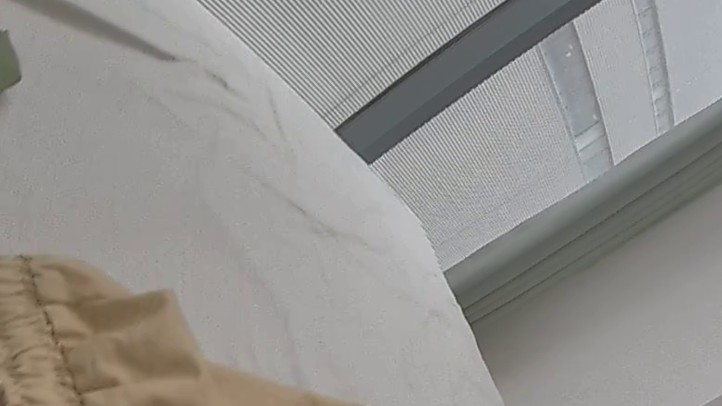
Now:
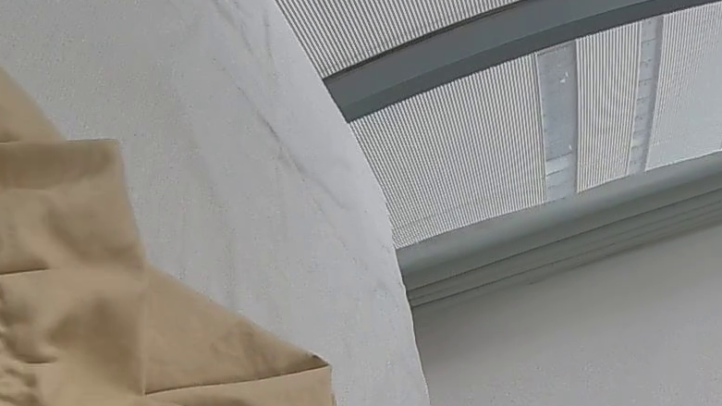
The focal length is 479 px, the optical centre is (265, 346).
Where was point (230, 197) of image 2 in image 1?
[278, 281]
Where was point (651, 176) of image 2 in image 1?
[679, 130]
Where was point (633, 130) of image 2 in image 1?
[651, 86]
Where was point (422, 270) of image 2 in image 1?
[482, 280]
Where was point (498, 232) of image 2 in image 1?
[545, 224]
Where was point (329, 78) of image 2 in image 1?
[347, 124]
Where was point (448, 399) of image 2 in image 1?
[534, 399]
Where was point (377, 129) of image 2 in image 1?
[406, 158]
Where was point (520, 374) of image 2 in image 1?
[599, 358]
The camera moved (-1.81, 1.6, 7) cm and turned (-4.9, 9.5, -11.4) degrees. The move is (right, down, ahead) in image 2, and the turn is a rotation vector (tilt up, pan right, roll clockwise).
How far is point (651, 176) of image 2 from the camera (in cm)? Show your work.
In image 1: (679, 130)
Lens distortion: too large to triangulate
Depth ≈ 148.3 cm
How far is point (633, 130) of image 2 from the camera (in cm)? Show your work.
In image 1: (651, 86)
Lens distortion: too large to triangulate
Depth ≈ 137.6 cm
